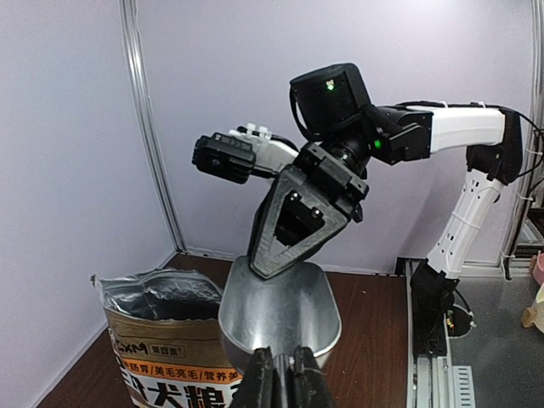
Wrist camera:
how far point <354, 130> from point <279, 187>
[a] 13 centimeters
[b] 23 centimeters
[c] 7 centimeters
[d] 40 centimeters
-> [a] 13 centimeters
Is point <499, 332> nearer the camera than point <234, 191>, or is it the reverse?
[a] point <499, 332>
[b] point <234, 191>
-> [a] point <499, 332>
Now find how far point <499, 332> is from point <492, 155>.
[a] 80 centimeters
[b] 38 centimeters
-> [b] 38 centimeters
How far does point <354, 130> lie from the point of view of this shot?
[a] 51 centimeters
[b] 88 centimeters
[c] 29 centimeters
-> [c] 29 centimeters
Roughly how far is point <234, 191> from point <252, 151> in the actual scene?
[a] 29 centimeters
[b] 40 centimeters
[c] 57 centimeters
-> [c] 57 centimeters
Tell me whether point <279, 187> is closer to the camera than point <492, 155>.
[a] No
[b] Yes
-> [b] Yes
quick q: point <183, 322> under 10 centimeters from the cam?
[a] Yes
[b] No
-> [b] No
